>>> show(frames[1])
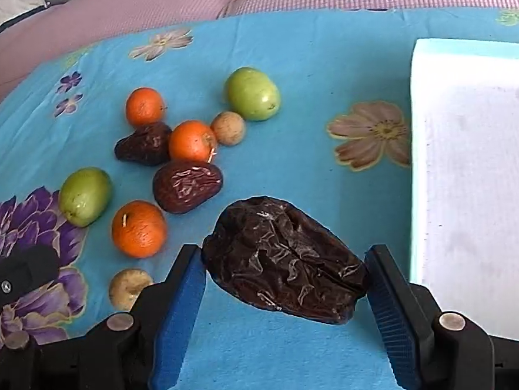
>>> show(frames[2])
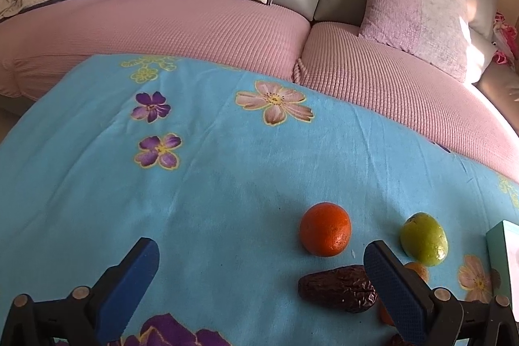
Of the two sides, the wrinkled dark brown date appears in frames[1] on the left.
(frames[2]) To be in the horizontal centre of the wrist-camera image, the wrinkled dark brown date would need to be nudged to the left.
